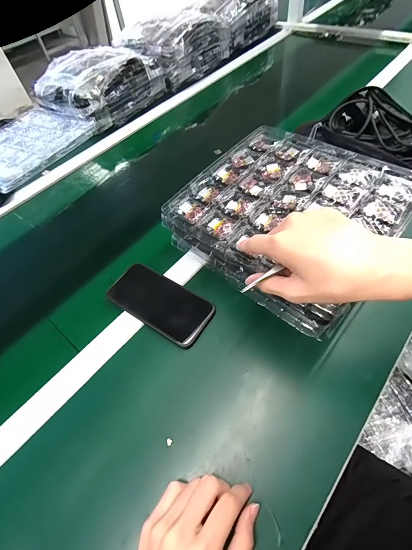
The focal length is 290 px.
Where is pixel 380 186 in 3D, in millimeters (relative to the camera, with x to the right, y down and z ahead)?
(255, -129, 420)

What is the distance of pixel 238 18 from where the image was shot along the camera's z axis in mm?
942

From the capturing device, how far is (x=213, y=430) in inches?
13.44

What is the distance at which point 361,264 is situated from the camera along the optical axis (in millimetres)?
251

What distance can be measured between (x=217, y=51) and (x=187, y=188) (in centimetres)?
76.7

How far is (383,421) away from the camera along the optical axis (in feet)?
2.979

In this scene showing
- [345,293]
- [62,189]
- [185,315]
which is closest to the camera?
[345,293]

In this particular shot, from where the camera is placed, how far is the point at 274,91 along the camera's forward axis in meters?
1.273

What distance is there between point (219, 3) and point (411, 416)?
1477mm

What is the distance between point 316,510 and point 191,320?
0.820 ft

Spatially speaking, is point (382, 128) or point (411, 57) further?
point (411, 57)

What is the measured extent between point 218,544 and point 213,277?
0.312 meters

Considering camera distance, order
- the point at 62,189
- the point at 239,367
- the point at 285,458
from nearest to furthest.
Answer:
the point at 285,458
the point at 239,367
the point at 62,189

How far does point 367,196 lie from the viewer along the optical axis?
16.25 inches

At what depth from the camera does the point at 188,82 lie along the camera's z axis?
0.915 m

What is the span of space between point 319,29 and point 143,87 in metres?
0.727

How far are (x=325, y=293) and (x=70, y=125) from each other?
731 mm

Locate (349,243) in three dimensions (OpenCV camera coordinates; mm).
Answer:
(129, -28, 258)

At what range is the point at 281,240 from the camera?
269mm

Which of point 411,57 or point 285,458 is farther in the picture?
point 411,57

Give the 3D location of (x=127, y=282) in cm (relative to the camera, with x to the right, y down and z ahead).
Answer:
(-12.2, 1.1, 44.8)

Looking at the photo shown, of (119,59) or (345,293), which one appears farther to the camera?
(119,59)

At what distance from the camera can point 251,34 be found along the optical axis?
3.346 ft
